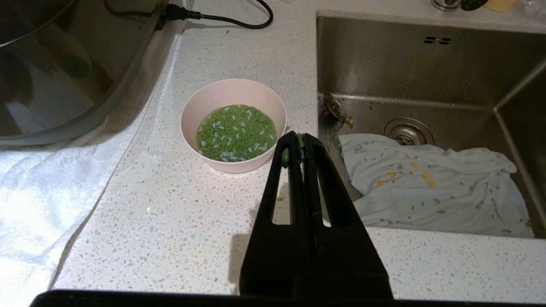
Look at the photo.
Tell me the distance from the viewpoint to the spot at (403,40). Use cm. 52.6 centimeters.
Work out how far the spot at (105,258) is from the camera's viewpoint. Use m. 0.294 meters.
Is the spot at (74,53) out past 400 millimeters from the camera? No.
